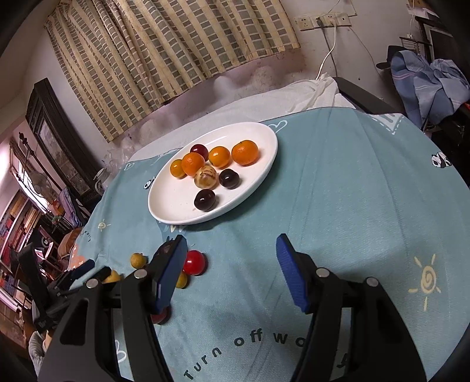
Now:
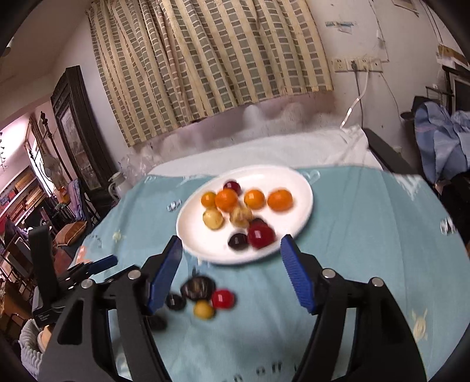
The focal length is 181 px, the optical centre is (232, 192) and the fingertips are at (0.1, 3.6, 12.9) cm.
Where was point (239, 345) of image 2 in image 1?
[215, 313]
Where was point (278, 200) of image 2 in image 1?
[242, 151]
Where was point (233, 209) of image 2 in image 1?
[198, 169]
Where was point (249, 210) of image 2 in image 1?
[213, 167]
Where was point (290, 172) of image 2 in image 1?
[254, 125]
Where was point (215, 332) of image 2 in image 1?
[190, 301]
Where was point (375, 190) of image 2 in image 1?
[347, 127]
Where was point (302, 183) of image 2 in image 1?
[267, 132]
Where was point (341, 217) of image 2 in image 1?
[311, 156]
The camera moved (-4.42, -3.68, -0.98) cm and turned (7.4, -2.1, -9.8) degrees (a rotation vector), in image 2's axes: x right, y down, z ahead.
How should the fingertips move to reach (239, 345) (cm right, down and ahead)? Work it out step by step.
Same point in image 1: (215, 313)
Lens distortion: too large to triangulate
Estimated depth ≈ 15.1 cm
Right of the camera ≈ 0.8 cm
Down from the camera ≈ 17.4 cm
Offset = (right, down, depth) - fingertips = (0.8, 17.4, 15.1) - (0.1, 3.6, 12.9) = (0.7, 13.8, 2.2) cm
If I closed now, would that point be between the fingertips? no
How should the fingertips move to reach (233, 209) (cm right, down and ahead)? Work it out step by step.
Same point in image 1: (198, 169)
Lens distortion: small
Corrected for the turn = (198, 169) rotated by (-7.4, 2.1, 9.8) degrees = (207, 188)
Disparity in x = 207 - 233 = -26 px
Pixels from centre = 207 - 232 = -25 px
Depth = (focal length * move right - pixels from centre * move ahead) / disparity = (181 * (-4.42) - (-25) * (-0.98)) / (-26) = (-800.02 - 24.5) / (-26) = -824.52 / (-26) = 31.7 cm
Right of the camera = (x - centre x) * depth / focal length = (233 - 232) * 31.7 / 181 = 0.2 cm
Down from the camera = (y - centre y) * depth / focal length = (209 - 192) * 31.7 / 181 = 3.0 cm
Offset = (right, down, depth) - fingertips = (0.2, 3.0, 31.7) - (0.1, 3.6, 12.9) = (0.1, -0.6, 18.8) cm
If I closed now, would that point be between the fingertips? no
